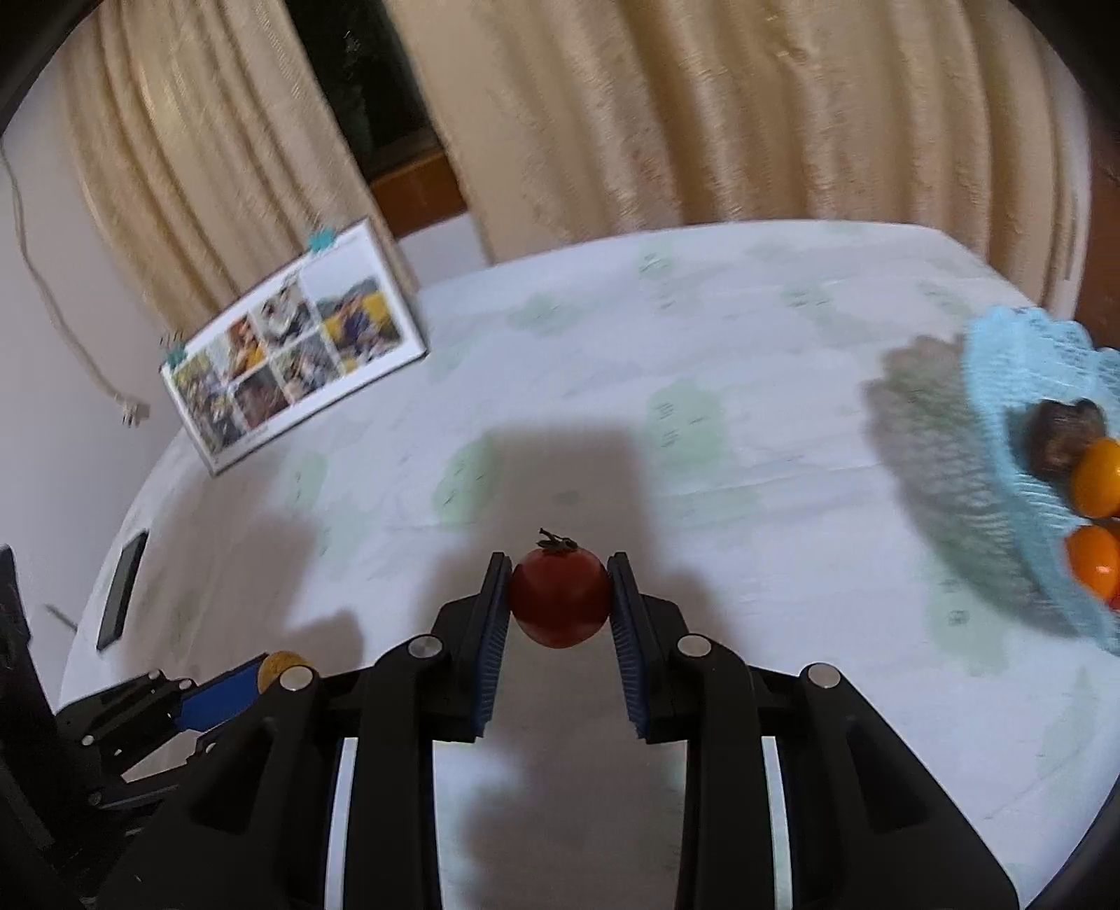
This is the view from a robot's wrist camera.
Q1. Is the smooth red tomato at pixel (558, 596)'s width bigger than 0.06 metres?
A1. No

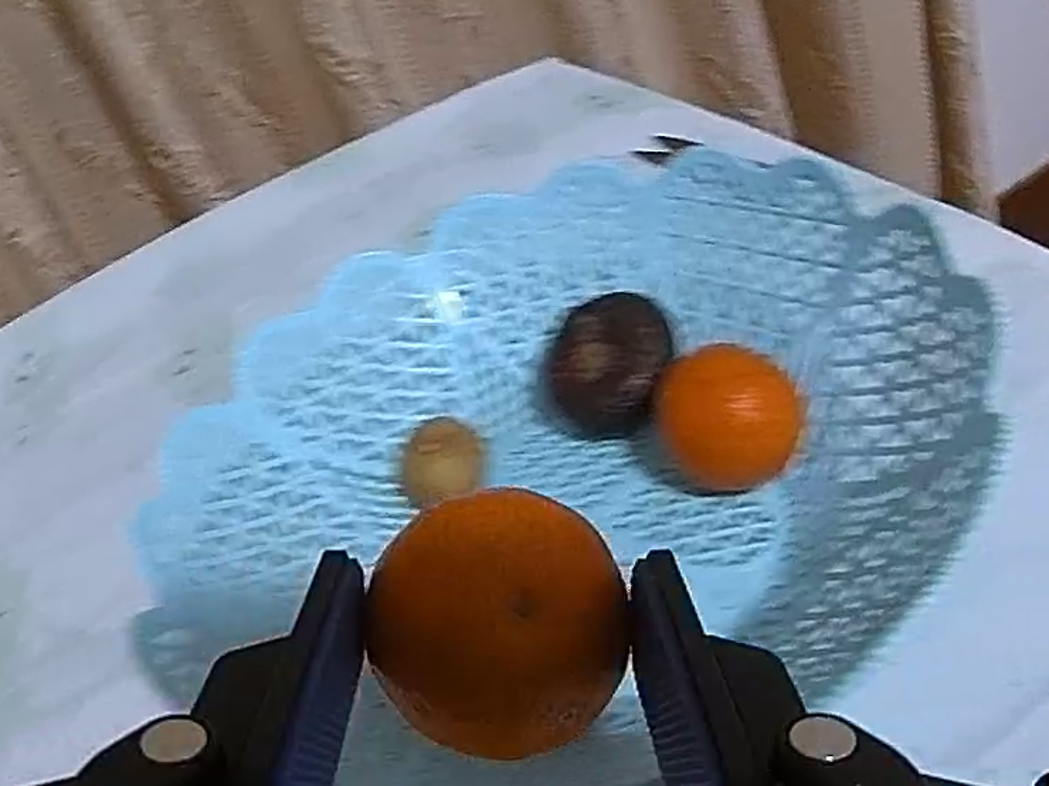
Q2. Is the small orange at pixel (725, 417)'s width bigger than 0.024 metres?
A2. Yes

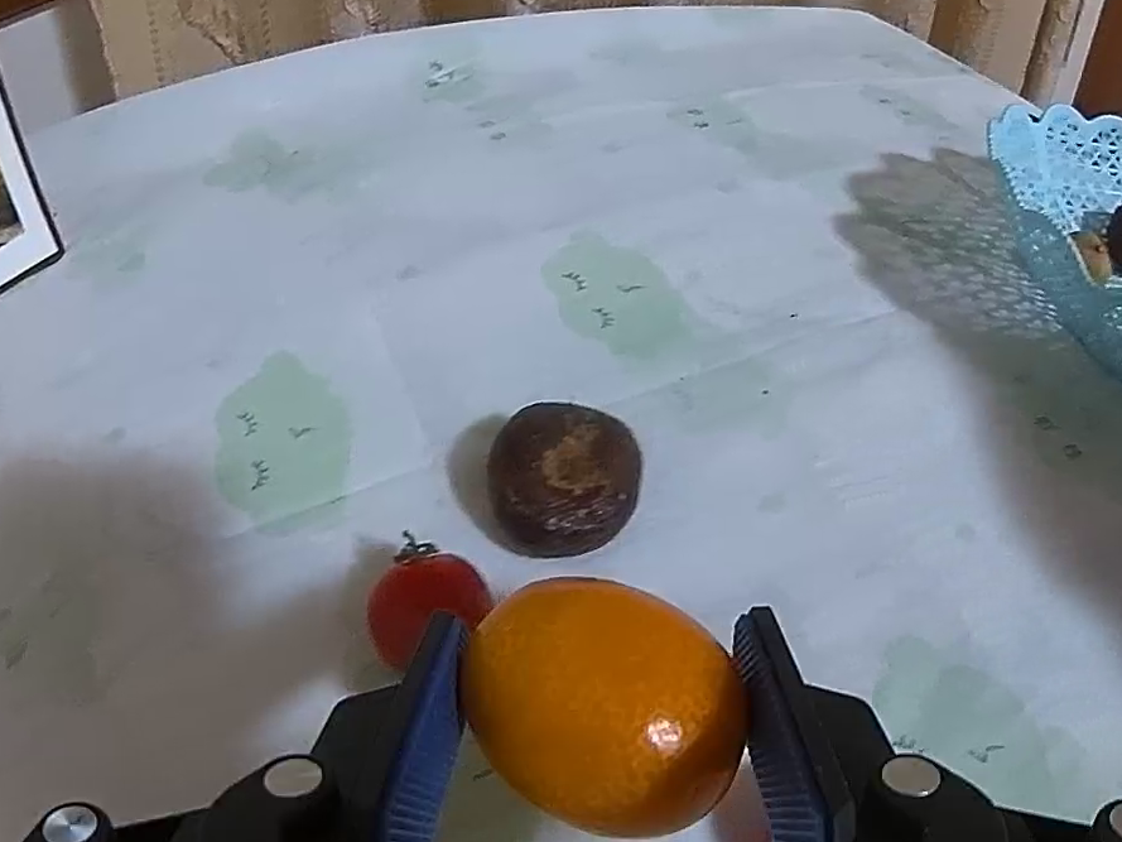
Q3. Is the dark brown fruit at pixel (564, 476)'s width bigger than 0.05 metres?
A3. No

